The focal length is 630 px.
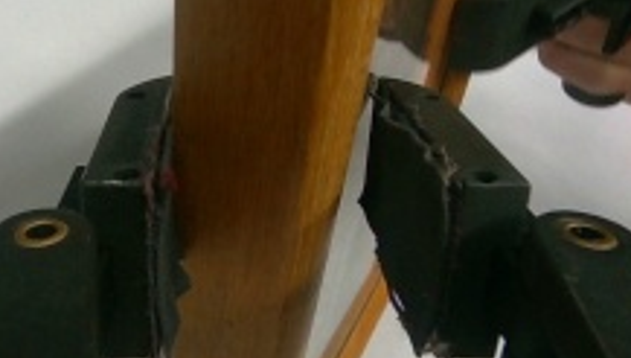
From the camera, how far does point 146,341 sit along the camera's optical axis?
3.12 inches

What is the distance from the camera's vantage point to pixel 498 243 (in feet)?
0.25

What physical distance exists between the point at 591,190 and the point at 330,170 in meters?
0.34

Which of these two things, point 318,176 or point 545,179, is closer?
point 318,176

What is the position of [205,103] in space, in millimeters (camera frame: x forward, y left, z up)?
(79, 14, 10)

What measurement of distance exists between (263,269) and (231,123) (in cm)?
2.2

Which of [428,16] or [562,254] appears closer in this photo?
[562,254]

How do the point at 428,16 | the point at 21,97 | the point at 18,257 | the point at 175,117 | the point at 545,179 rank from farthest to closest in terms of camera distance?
the point at 545,179, the point at 21,97, the point at 428,16, the point at 175,117, the point at 18,257

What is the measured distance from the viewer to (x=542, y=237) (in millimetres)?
72

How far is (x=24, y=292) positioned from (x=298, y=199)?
0.04 m

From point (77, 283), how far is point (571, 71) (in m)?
0.23

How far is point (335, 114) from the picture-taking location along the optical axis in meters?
0.07

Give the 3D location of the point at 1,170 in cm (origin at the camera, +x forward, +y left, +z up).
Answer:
(21.7, 11.4, 0.3)

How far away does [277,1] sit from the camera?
0.07 m

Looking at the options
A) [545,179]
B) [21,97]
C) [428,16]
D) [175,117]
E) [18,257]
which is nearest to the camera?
[18,257]

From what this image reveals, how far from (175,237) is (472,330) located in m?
0.04

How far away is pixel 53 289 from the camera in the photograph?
60mm

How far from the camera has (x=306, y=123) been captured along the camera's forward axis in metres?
0.07

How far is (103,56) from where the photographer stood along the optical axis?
0.27 m

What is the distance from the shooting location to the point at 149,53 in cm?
28.5

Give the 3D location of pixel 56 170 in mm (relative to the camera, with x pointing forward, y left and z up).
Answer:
(228, 98, 3)

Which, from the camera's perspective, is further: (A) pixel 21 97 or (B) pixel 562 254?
(A) pixel 21 97
